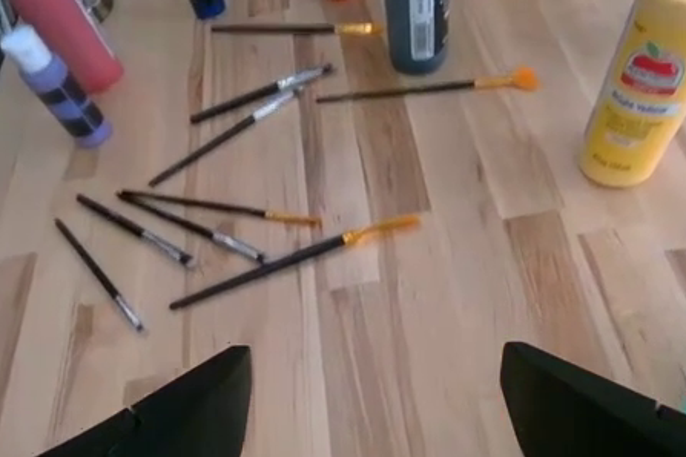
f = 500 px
Relative to the gripper, which way, right or left in the camera view, is the small purple bottle at (46, 75)'s sideways misalignment?
(A) right
(B) left
Answer:
B
To grab the white cap at (23, 45), should the gripper head left or right in the camera's view?
(A) left
(B) right
Answer:
A
